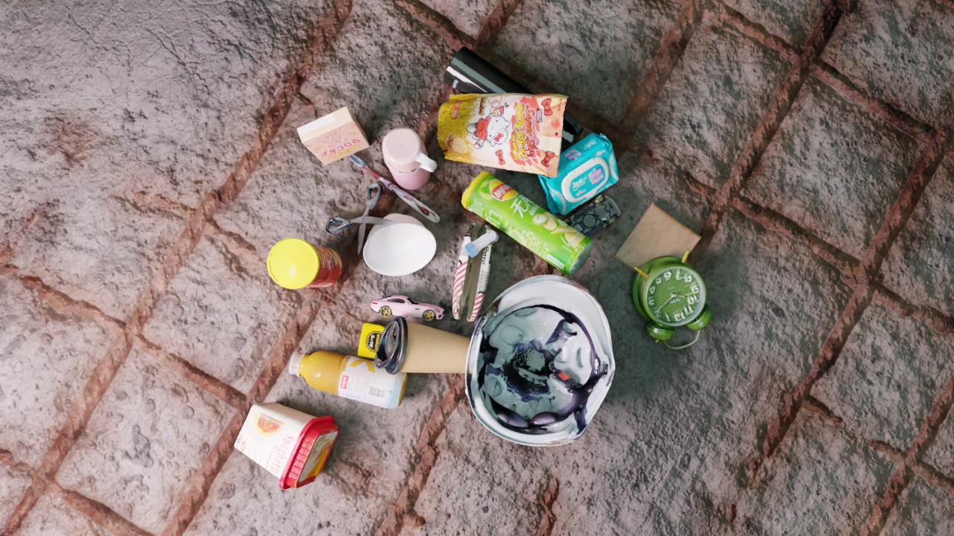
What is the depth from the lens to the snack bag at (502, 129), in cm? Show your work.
Edges: (437, 123), (561, 139)
Actual size parallel to the image plane ≈ 19.9 cm
Size in the image = √((561 - 437)² + (139 - 123)²) = 125 px
Focal length ≈ 680 px
Distance = focal length × actual size / size in the image = 680 × 19.9 / 125 = 108.3 cm
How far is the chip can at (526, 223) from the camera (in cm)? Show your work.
Edges: (469, 184), (584, 261)
Actual size parallel to the image plane ≈ 22.4 cm
Size in the image = √((584 - 469)² + (261 - 184)²) = 138 px
Distance = focal length × actual size / size in the image = 680 × 22.4 / 138 = 110.4 cm
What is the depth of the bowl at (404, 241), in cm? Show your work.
Edges: (364, 245), (436, 245)
Actual size parallel to the image plane ≈ 11.9 cm
Size in the image = 436 - 364 = 72 px
Distance = focal length × actual size / size in the image = 680 × 11.9 / 72 = 112.4 cm
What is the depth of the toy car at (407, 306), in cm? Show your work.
Edges: (370, 305), (444, 310)
Actual size parallel to the image plane ≈ 12.3 cm
Size in the image = √((444 - 370)² + (310 - 305)²) = 74 px
Distance = focal length × actual size / size in the image = 680 × 12.3 / 74 = 113.0 cm
